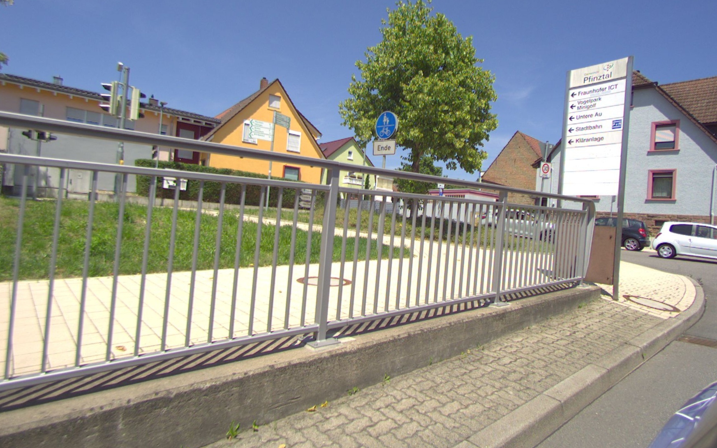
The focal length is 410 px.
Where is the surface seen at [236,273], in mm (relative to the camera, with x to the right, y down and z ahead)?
(-1695, 662, 5698)

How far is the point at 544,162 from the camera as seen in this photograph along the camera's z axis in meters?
15.8

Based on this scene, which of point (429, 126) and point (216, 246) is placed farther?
point (429, 126)

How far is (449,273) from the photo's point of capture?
22.1ft

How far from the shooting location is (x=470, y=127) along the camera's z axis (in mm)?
13289

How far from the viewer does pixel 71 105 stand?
85.2 feet

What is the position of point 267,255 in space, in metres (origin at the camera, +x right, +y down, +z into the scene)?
(-1.59, 0.53, 7.14)

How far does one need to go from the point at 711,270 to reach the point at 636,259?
2.25 meters

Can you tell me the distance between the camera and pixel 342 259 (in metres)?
7.73

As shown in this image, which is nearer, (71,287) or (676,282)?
(71,287)

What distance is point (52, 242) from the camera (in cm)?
588

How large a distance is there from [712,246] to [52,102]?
34.7 meters

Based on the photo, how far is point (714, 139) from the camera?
22029mm

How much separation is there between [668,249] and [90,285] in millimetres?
18822

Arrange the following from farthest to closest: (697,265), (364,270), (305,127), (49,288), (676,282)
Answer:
(305,127) → (697,265) → (676,282) → (364,270) → (49,288)

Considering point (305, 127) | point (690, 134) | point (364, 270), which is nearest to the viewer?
point (364, 270)

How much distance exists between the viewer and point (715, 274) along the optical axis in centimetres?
1156

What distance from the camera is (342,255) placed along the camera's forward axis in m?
7.77

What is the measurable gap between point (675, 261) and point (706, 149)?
40.4ft

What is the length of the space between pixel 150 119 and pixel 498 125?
2425 cm

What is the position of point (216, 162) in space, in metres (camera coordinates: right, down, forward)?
(-9.90, -4.11, 28.48)

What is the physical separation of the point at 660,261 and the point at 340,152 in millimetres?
44433

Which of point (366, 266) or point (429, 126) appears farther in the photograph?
point (429, 126)
